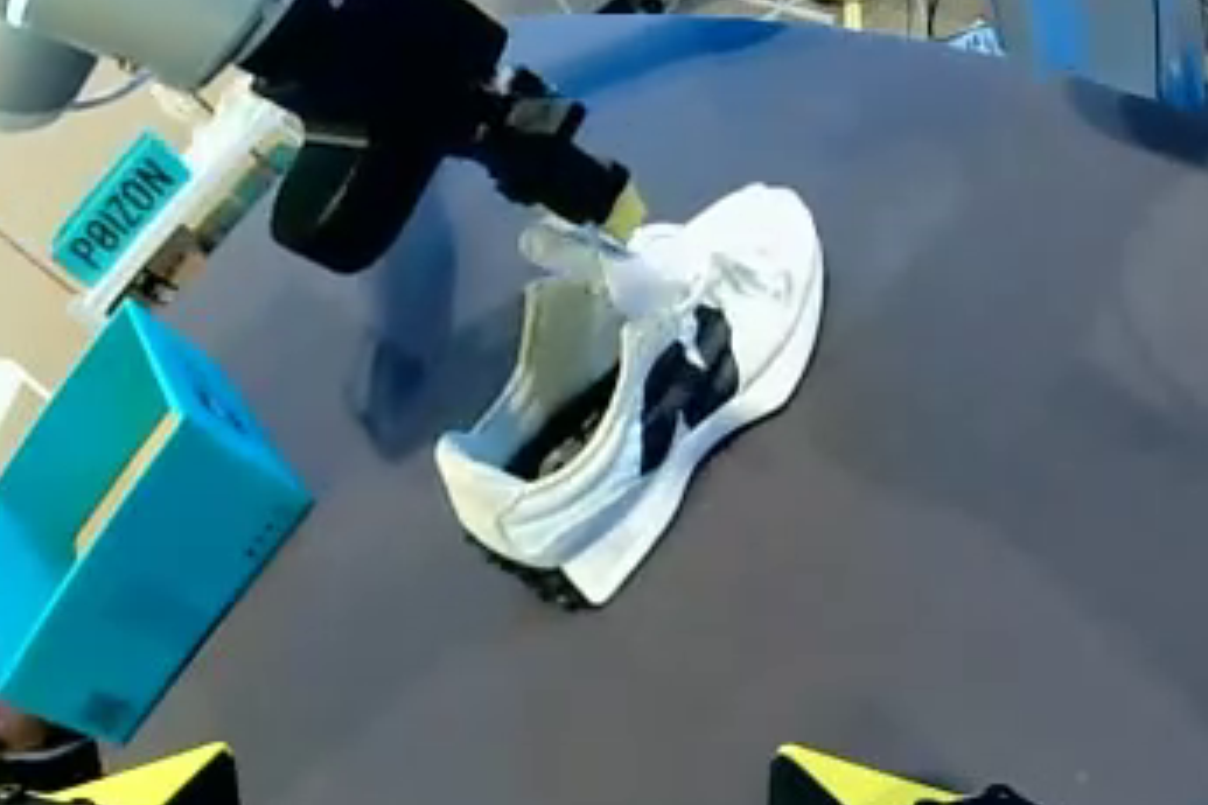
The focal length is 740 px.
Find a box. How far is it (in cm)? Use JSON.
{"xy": [145, 498], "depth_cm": 50.1}
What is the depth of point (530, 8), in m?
2.164
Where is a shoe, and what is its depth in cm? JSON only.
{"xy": [667, 341], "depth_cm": 36.1}
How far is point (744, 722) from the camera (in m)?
0.334
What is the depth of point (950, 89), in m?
0.447
